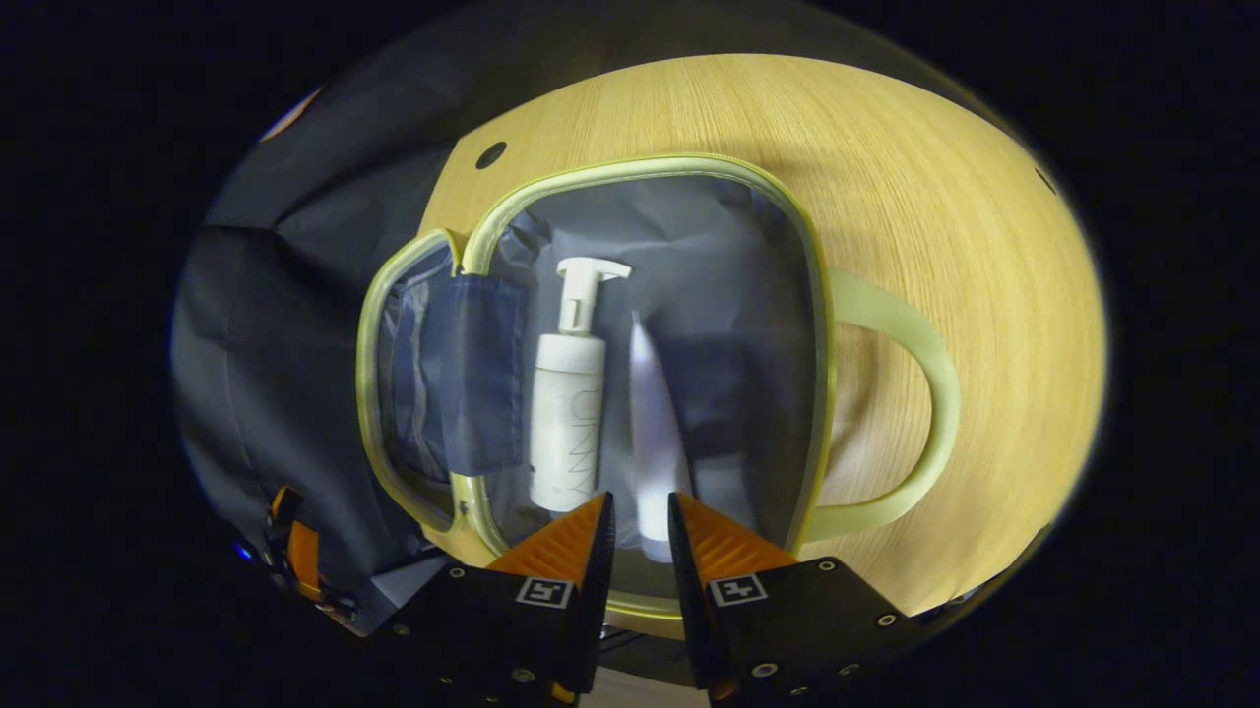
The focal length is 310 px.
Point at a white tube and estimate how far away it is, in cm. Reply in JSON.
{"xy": [652, 432], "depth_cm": 16.8}
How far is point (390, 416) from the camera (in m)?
0.297
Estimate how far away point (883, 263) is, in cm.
15.0
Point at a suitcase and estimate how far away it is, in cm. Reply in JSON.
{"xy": [689, 172], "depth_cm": 14.4}
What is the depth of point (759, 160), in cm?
17.7
